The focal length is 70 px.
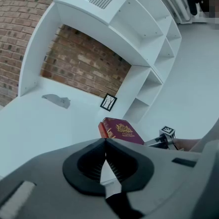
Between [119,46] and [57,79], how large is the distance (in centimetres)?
56.3

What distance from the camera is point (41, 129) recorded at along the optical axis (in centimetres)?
22.2

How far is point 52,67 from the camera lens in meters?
0.454

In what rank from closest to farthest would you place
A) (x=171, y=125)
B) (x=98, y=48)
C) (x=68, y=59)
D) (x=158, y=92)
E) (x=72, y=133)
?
(x=72, y=133) → (x=68, y=59) → (x=98, y=48) → (x=158, y=92) → (x=171, y=125)

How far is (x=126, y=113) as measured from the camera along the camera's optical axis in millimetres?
936

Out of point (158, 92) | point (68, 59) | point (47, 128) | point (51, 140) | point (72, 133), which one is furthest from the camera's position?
point (158, 92)

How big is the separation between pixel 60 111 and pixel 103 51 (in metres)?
0.601

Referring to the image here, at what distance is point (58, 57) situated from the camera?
43.4 centimetres

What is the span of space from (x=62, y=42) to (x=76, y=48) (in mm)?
130

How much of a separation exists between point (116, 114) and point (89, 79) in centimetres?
41.3

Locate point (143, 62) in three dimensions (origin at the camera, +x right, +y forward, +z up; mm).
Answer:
(260, 476, 344)

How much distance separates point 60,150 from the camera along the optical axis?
67 millimetres

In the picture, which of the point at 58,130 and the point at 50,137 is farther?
the point at 58,130

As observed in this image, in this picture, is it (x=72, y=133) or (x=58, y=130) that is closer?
(x=58, y=130)

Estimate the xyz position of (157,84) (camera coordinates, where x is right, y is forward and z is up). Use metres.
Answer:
(0.497, 0.675, 0.241)

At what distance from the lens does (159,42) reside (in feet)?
1.321

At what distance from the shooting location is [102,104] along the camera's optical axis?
72.4 cm

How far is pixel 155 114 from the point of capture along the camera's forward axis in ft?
3.141

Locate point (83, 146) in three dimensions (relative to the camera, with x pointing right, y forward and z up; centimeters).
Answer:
(-3.1, 8.4, -4.5)

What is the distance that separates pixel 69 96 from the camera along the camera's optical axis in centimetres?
56.5

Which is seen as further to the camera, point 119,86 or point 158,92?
point 119,86

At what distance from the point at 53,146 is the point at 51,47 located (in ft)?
2.226

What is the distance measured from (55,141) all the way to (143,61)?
0.681 meters
